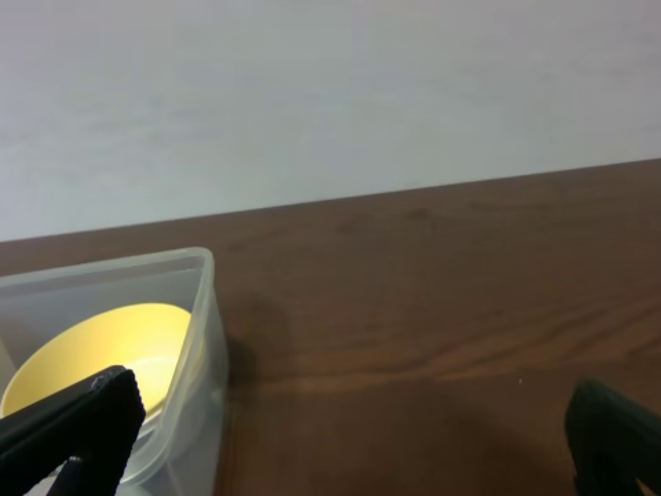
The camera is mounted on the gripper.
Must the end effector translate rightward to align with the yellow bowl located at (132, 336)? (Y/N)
N.
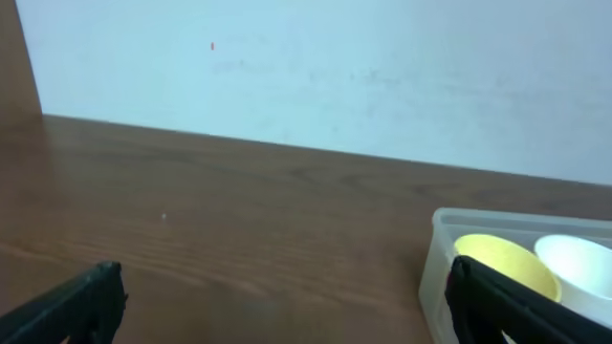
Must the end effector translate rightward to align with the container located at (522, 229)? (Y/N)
Y.
